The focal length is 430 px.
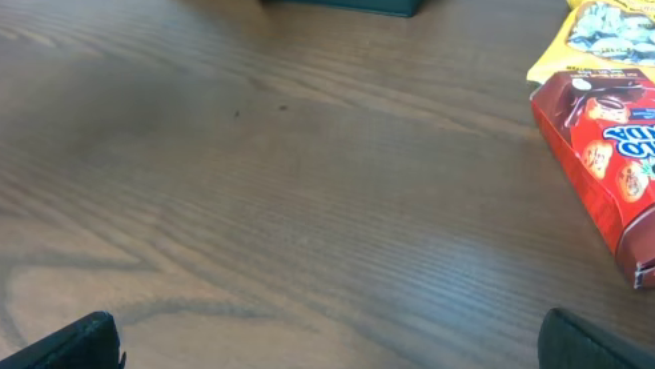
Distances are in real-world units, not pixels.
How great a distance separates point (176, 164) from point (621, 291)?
0.29 metres

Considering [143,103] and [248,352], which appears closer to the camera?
[248,352]

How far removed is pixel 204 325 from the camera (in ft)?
0.77

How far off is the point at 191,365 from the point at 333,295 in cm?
8.3

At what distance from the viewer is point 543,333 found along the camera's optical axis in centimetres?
9.5

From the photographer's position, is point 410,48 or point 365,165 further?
point 410,48

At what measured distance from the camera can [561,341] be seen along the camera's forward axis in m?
0.09

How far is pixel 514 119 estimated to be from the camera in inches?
12.78

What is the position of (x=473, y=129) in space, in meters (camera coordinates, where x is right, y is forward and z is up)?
(0.108, 0.320, 0.040)

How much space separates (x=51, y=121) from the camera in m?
0.37

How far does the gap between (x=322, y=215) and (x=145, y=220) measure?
0.12 m

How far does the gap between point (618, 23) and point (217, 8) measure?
15.25 inches

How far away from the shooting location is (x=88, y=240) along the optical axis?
0.922 ft

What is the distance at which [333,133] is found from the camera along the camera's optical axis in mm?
329

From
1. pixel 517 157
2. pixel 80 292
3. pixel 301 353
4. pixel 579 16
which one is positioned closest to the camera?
pixel 301 353

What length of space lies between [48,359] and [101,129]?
326mm

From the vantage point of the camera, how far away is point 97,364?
3.40 inches

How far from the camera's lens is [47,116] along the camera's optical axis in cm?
37.6

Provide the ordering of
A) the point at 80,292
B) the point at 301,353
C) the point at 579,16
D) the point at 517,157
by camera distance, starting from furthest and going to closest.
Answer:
1. the point at 579,16
2. the point at 517,157
3. the point at 80,292
4. the point at 301,353

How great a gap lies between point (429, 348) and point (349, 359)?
0.04 metres

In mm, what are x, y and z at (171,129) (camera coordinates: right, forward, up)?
(-127, 348, 44)

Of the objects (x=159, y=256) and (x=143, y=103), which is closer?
(x=159, y=256)

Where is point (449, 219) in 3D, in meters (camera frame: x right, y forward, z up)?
(0.076, 0.269, -0.021)
